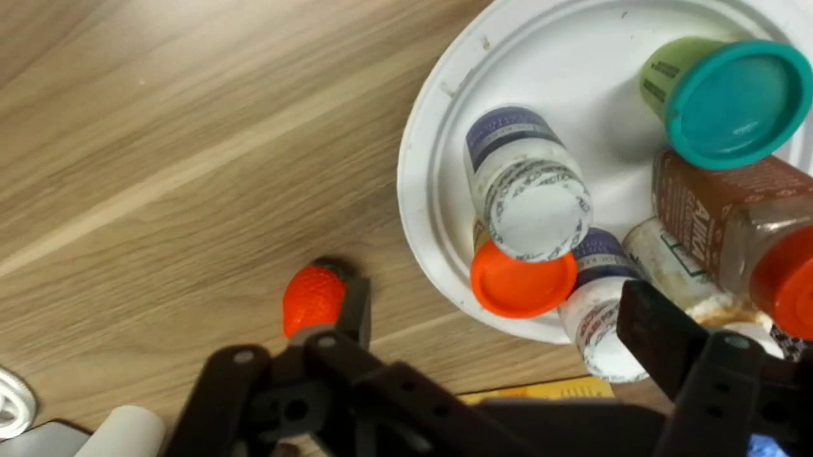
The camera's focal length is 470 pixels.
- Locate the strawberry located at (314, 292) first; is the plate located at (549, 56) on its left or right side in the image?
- Right.
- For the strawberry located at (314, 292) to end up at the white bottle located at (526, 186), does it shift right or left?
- Right.
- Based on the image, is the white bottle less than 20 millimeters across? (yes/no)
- No.
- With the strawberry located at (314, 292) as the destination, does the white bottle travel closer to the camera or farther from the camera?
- Farther.
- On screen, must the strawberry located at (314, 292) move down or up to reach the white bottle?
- Up.
